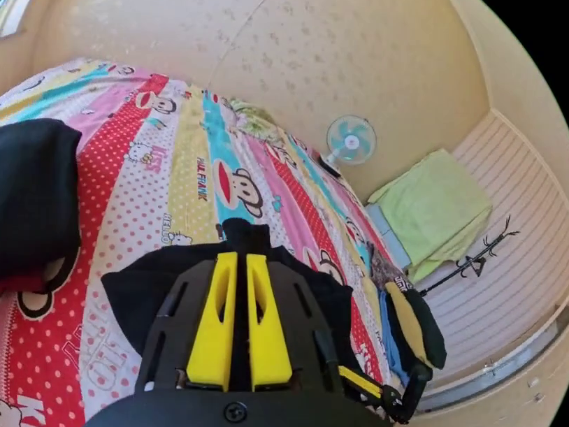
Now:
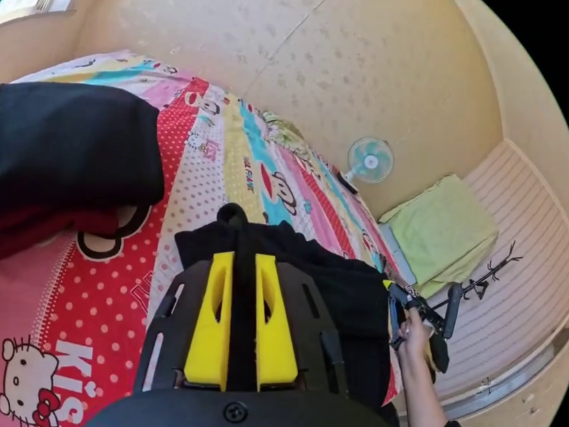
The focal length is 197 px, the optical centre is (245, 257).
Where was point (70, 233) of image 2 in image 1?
[10, 294]
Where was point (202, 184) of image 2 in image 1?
[139, 206]
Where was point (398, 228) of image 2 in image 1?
[387, 208]
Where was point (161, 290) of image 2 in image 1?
[92, 341]
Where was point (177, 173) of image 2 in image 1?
[109, 200]
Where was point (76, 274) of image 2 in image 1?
[20, 335]
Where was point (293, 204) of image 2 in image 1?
[259, 204]
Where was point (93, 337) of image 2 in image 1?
[41, 392]
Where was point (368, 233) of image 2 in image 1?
[353, 220]
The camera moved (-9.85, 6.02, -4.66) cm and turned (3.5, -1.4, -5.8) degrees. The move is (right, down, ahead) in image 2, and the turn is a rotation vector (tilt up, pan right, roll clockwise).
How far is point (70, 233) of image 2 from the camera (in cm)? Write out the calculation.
Same point in image 1: (10, 294)
Lens distortion: too large to triangulate
Depth ~ 20.7 cm
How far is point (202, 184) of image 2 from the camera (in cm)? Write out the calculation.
Same point in image 1: (139, 206)
Lens distortion: too large to triangulate
Depth ~ 41.0 cm
